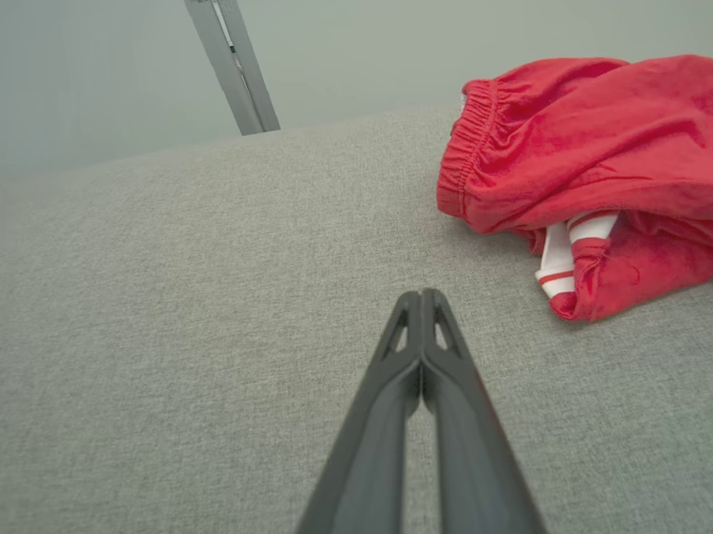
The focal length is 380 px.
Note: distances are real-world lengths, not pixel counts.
| Euclidean distance the point at (x=157, y=46) to the point at (x=653, y=524) | 0.82m. |
| the point at (x=707, y=142) vs the point at (x=67, y=233) farther | The point at (x=67, y=233). |
| nearer of the point at (x=8, y=202) and the point at (x=653, y=524) | The point at (x=653, y=524). |
| line length the point at (x=80, y=42) to the point at (x=707, y=142) | 0.84m. |
| 3D distance between the point at (x=67, y=233) and the point at (x=8, y=202) | 0.15m. |
